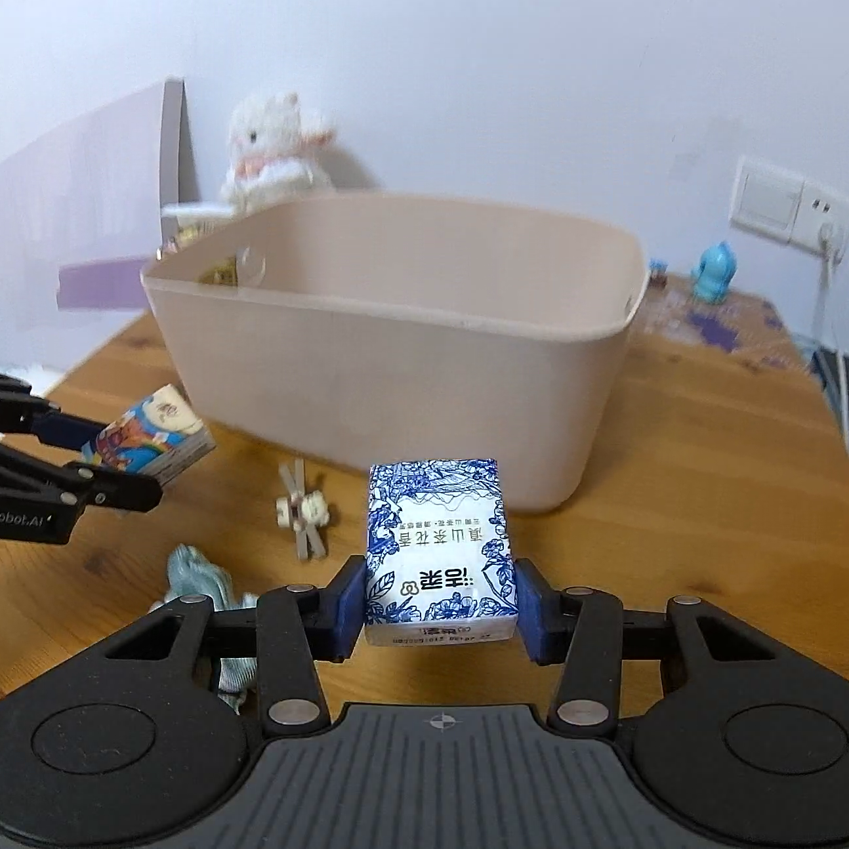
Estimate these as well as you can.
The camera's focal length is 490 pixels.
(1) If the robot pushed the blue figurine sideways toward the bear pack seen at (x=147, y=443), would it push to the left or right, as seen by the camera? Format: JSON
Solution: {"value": "left"}
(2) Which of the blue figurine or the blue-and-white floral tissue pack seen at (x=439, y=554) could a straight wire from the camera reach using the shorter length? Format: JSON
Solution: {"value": "the blue-and-white floral tissue pack"}
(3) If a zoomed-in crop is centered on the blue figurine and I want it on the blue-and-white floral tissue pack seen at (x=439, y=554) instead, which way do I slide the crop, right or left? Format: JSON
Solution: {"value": "left"}
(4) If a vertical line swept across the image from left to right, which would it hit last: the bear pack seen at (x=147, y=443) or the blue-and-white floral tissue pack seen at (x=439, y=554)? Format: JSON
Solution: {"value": "the blue-and-white floral tissue pack"}
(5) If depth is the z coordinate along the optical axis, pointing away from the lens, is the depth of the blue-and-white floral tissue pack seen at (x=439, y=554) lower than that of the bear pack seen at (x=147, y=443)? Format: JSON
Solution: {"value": "yes"}
